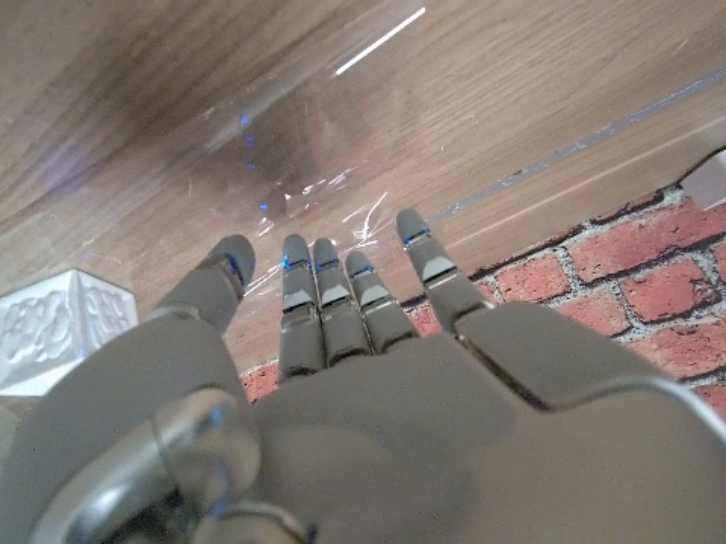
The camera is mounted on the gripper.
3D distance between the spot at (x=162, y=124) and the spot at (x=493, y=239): 395 mm
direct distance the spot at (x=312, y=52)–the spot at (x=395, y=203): 140 mm
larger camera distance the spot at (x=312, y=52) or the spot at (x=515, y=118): The spot at (x=515, y=118)
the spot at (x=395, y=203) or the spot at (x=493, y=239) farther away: The spot at (x=493, y=239)
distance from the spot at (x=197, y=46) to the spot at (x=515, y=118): 185 mm
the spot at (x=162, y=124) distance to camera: 120 mm
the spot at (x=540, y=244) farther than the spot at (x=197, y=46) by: 443 mm
